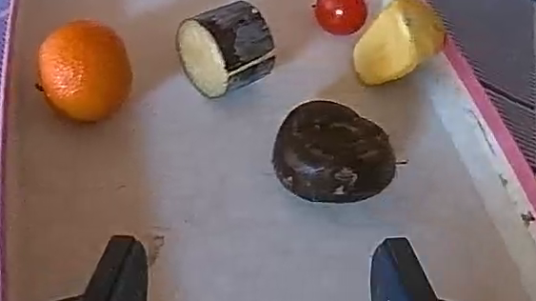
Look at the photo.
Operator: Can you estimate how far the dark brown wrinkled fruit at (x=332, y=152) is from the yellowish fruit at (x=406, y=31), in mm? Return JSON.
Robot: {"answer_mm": 67}
